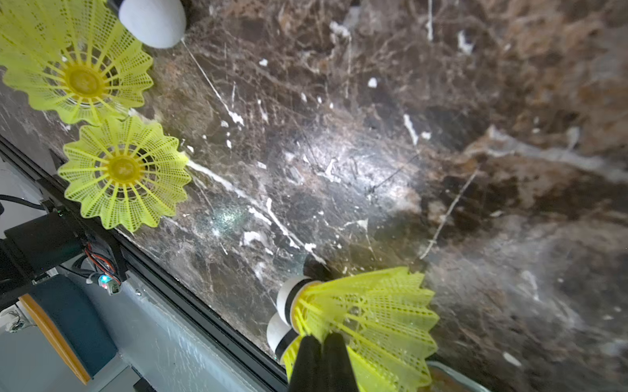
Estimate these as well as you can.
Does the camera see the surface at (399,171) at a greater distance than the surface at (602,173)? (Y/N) Y
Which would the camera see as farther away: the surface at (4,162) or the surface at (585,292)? the surface at (4,162)
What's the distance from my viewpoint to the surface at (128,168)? 0.194 metres
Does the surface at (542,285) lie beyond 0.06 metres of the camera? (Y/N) Y
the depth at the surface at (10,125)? 0.398 metres
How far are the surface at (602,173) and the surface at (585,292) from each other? 0.039 metres
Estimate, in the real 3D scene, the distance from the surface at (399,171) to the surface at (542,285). 0.062 metres
